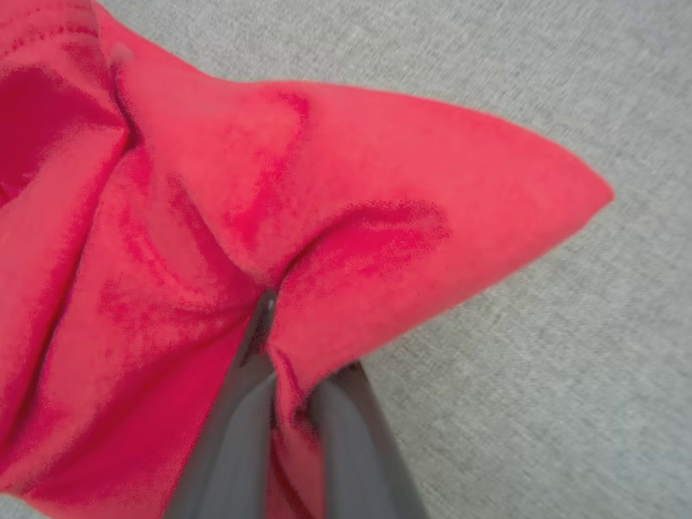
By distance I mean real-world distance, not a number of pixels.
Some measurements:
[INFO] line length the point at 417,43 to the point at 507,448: 14 centimetres.
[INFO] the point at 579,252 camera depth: 14 centimetres.
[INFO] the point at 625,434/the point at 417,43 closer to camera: The point at 625,434.
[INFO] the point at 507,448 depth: 13 centimetres.
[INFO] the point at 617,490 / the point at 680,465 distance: 2 centimetres.
